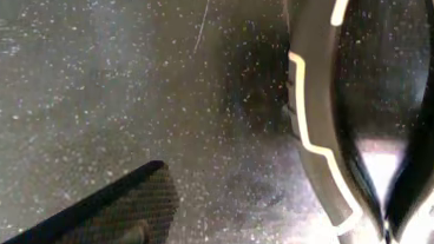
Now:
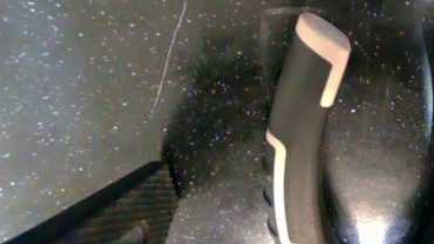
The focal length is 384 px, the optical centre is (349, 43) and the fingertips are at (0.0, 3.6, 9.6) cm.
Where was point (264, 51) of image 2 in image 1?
out of view
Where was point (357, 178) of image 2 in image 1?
[364, 102]
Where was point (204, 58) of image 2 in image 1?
[236, 0]
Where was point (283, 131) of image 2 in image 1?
[302, 48]
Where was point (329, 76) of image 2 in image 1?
out of view
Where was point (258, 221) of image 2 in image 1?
[283, 142]
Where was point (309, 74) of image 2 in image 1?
out of view
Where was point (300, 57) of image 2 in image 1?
out of view
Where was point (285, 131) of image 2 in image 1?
[304, 48]
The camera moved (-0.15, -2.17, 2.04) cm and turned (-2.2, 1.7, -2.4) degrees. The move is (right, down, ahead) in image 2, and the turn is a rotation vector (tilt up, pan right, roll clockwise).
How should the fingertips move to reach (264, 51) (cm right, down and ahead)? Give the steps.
In image 1: out of view, so can't triangulate
Depth by eye ~ 8.9 cm
Right of the camera = (x - centre x) * depth / focal length = (264 - 349) * 8.9 / 384 = -2.0 cm
Down from the camera = (y - centre y) * depth / focal length = (51 - 43) * 8.9 / 384 = 0.2 cm
From the fingertips = (right, down, depth) - fingertips = (-2.0, 0.2, 8.9) - (0.0, 3.6, 9.6) = (-2.0, -3.4, -0.7) cm
Between the fingers? no
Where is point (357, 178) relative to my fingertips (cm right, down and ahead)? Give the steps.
In image 1: (364, 102)
Lens distortion: small
Without the rotation = (364, 102) rotated by (2.2, -1.7, 2.4) degrees = (350, 87)
Shift in y = 87 - 178 = -91 px
Pixels from centre = 87 - 43 = 44 px
Depth = (focal length * move down - pixels from centre * move ahead) / shift = (384 * (-2.17) - 44 * 2.04) / (-91) = (-833.28 - 89.76) / (-91) = -923.04 / (-91) = 10.1 cm
Right of the camera = (x - centre x) * depth / focal length = (357 - 349) * 10.1 / 384 = 0.2 cm
Down from the camera = (y - centre y) * depth / focal length = (178 - 43) * 10.1 / 384 = 3.6 cm
From the fingertips = (right, down, depth) - fingertips = (0.2, 3.6, 10.1) - (0.0, 3.6, 9.6) = (0.2, 0.0, 0.5) cm
Between the fingers? yes
